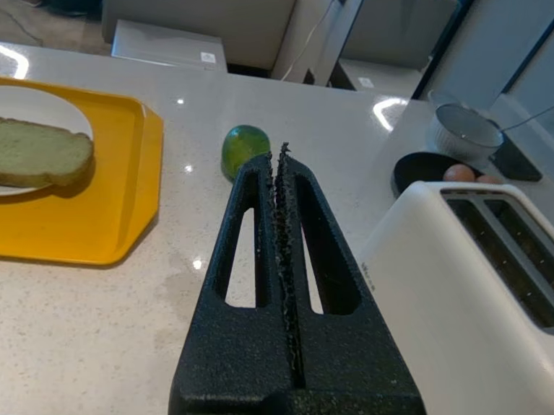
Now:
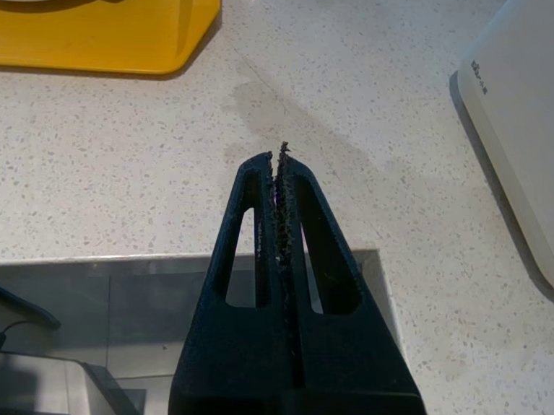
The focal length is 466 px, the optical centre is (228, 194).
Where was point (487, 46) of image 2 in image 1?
[371, 252]
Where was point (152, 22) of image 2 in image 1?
[97, 217]
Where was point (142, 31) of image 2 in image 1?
[88, 224]
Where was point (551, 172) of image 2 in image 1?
[427, 360]
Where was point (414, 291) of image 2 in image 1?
out of view
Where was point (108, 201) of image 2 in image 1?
[41, 386]
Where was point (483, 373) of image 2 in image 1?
out of view
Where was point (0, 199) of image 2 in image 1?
out of view
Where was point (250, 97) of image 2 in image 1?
[180, 287]
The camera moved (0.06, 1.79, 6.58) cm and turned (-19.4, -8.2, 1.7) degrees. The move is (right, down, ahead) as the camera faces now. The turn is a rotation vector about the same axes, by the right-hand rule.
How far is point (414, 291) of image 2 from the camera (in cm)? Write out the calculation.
Match in image 1: out of view, so can't triangulate
Depth by eye ≈ 34.9 cm
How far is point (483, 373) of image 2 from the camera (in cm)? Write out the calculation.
Match in image 1: out of view, so can't triangulate
Depth by eye ≈ 32.6 cm
